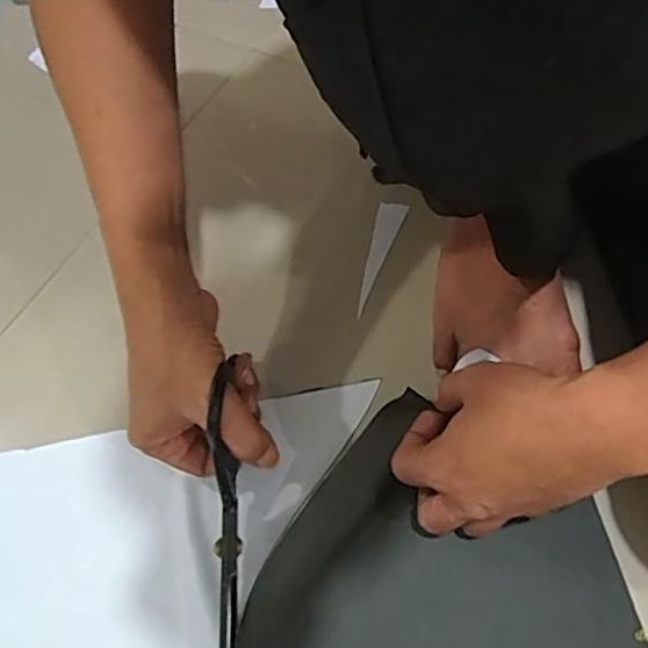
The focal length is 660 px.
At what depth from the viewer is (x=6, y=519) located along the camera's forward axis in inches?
19.23

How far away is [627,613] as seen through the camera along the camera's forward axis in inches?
16.41

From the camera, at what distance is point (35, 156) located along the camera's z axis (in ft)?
2.133

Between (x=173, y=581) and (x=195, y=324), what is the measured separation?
171mm

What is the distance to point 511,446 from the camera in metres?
0.338

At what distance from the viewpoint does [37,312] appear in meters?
0.568

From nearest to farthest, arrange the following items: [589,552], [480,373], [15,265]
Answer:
1. [480,373]
2. [589,552]
3. [15,265]

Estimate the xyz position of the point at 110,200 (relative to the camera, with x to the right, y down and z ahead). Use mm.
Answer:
(-129, -76, 406)

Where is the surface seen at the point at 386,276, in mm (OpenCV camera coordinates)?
(52, -40, 544)

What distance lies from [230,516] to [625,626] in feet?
0.836

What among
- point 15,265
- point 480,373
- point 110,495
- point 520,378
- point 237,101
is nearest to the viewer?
point 520,378

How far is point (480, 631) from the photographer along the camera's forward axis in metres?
0.431

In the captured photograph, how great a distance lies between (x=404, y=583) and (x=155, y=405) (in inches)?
7.70

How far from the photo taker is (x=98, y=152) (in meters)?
0.404

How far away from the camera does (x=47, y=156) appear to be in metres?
0.657

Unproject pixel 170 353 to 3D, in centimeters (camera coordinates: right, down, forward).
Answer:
(-9.2, 1.6, 41.2)

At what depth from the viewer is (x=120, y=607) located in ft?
1.498

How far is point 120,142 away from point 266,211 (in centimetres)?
19.5

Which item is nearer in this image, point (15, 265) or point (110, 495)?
point (110, 495)

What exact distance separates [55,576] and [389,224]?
35.6 centimetres

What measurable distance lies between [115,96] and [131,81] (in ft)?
0.048

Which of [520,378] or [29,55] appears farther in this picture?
[29,55]

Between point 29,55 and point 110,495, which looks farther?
point 29,55
